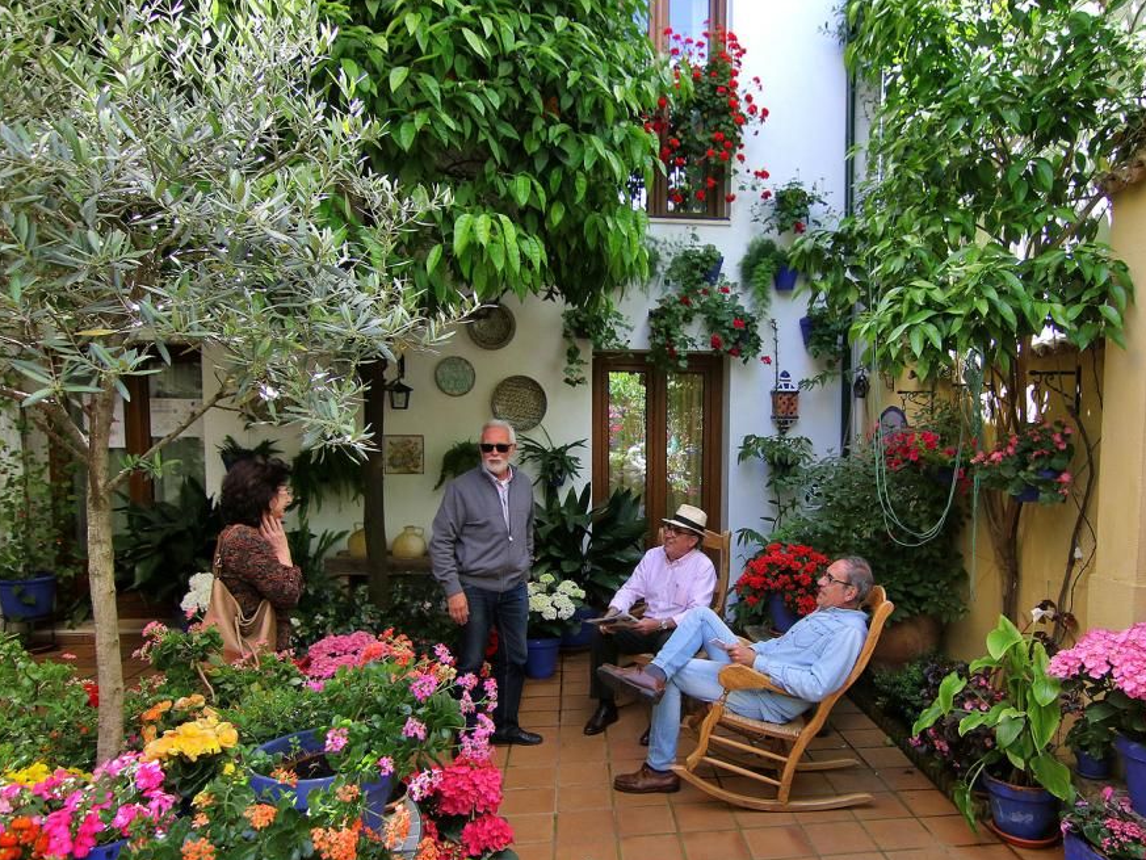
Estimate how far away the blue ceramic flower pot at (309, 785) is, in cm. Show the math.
Opposite edges: (251, 755), (392, 795)
Physical span ≈ 35.2 cm
Span in pixels = √((392 − 251)² + (795 − 755)²) = 147 px
Focal length ≈ 800 px
Depth = focal length × physical span ÷ span in pixels = 800 × 35.2 ÷ 147 = 191.6 cm
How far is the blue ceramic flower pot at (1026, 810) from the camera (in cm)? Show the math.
Opposite edges: (987, 803), (1060, 820)
Physical span ≈ 28.1 cm
Span in pixels = √((1060 − 987)² + (820 − 803)²) = 75 px
Depth = focal length × physical span ÷ span in pixels = 800 × 28.1 ÷ 75 = 299.7 cm
